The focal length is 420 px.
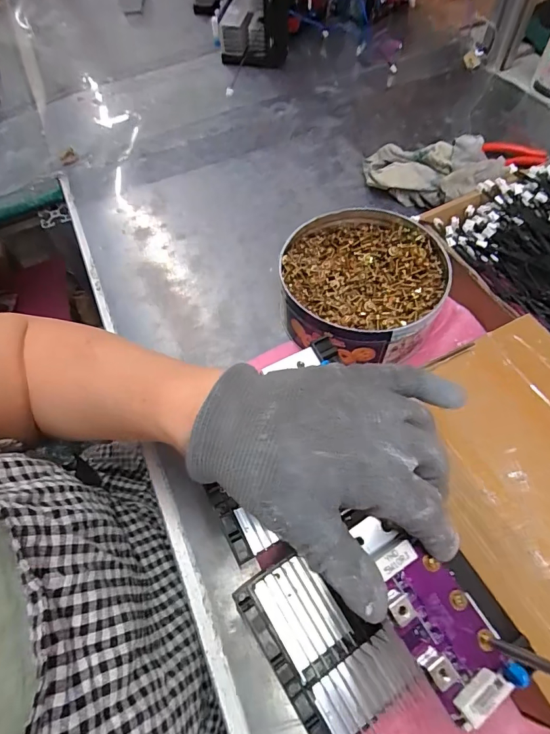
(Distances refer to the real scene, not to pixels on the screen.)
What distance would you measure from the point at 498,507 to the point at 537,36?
82.8cm

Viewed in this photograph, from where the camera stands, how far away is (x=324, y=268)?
1.316ft

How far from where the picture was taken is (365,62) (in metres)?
0.65

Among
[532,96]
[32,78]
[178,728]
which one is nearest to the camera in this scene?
[178,728]

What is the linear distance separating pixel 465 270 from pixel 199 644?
368mm

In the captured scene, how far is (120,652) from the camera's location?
0.21 meters

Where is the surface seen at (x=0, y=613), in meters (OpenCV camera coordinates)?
(-0.119, 0.107, 0.182)

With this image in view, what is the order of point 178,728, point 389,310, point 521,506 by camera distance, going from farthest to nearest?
point 389,310 > point 521,506 > point 178,728

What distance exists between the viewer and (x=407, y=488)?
0.18m

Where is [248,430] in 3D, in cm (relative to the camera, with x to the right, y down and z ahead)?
(-1.2, 3.0, 19.6)

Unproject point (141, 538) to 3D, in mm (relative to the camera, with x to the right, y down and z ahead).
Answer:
(-102, 131, 321)

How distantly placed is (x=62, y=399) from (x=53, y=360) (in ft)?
0.11

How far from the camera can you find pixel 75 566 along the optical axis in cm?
21.0

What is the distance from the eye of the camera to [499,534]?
0.26 m

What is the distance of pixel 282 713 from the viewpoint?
26.5cm

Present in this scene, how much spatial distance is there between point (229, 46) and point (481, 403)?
0.66 m

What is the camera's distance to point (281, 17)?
0.60 m

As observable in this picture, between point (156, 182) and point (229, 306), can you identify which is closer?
point (229, 306)

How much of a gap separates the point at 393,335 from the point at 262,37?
549 millimetres

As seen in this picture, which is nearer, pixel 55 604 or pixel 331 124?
pixel 55 604

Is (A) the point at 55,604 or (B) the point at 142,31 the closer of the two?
(A) the point at 55,604

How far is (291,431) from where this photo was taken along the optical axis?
191 millimetres

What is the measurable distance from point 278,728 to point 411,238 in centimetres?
39.4
